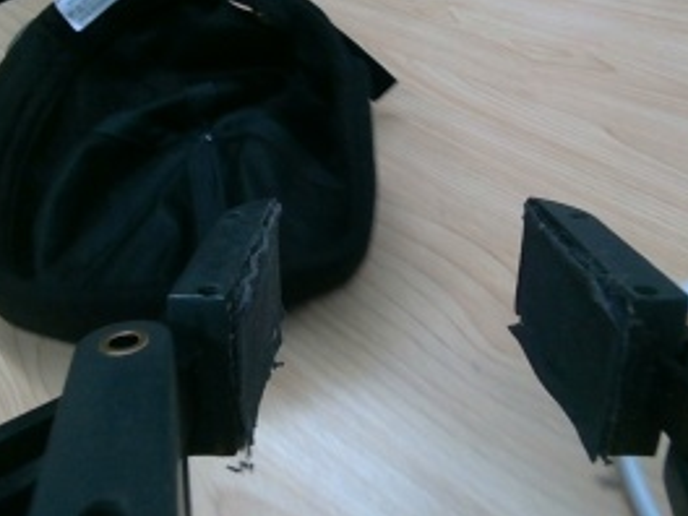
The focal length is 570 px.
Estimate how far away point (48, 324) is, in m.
0.204
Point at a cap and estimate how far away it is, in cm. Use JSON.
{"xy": [155, 121], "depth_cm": 26.6}
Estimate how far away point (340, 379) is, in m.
0.195
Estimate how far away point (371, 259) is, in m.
0.229
